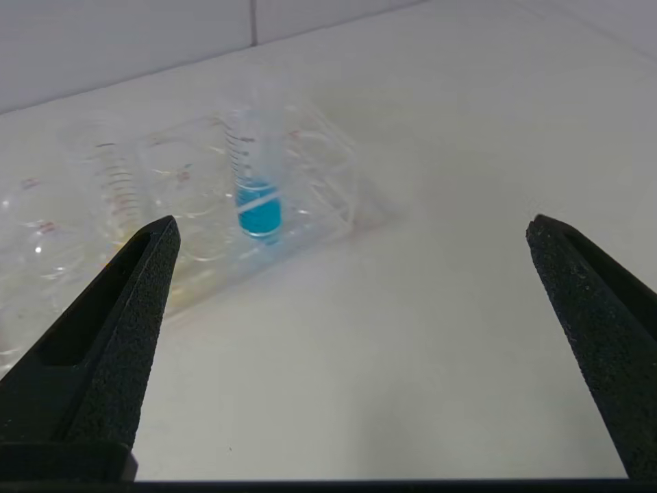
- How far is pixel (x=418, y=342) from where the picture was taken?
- About 28.7 centimeters.
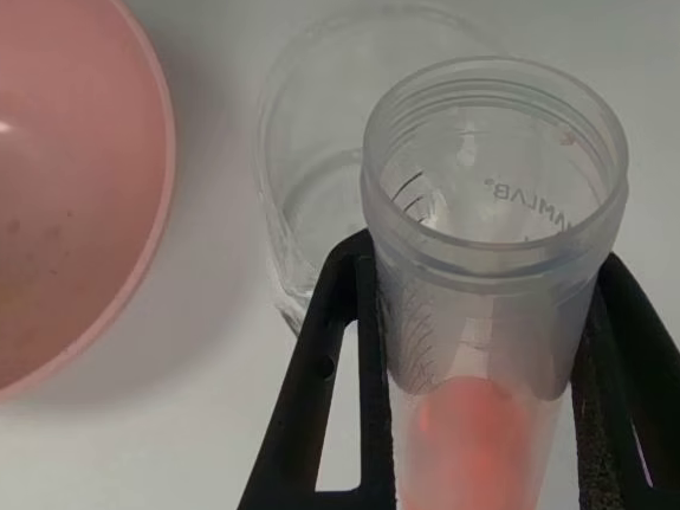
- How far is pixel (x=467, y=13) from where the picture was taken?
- About 32.4 centimeters.
